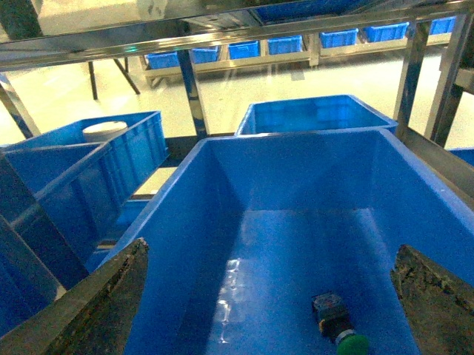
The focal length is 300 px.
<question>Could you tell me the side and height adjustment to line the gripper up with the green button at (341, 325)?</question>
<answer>right 10.5 cm, then down 25.0 cm</answer>
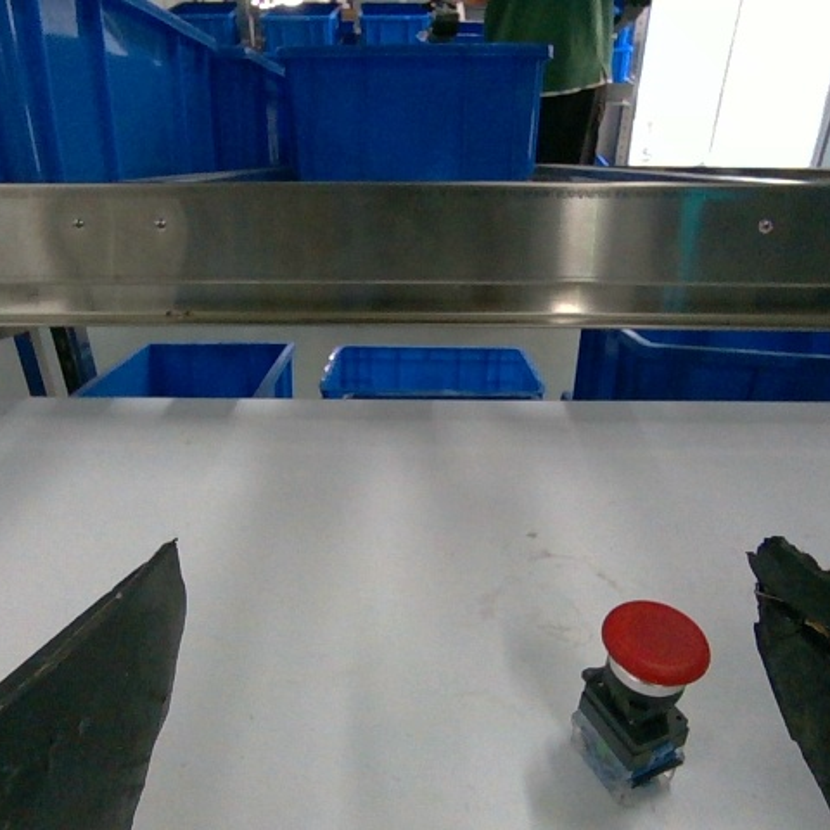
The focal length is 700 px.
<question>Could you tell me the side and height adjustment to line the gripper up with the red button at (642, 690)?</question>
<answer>right 7.8 cm, then down 13.9 cm</answer>
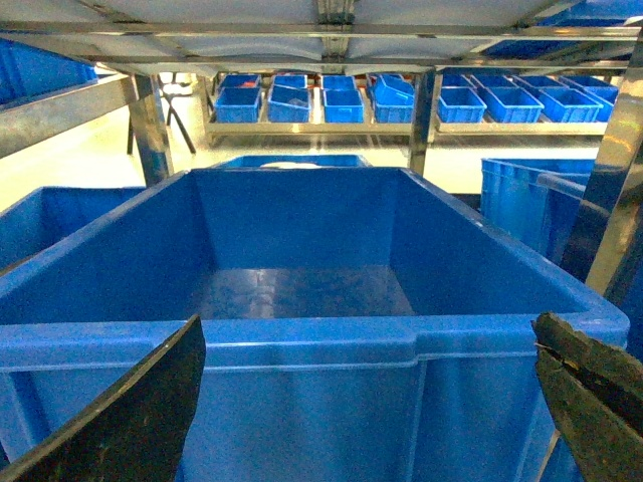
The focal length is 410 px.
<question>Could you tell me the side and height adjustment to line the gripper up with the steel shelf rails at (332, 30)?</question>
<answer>left 0.6 cm, then up 5.2 cm</answer>
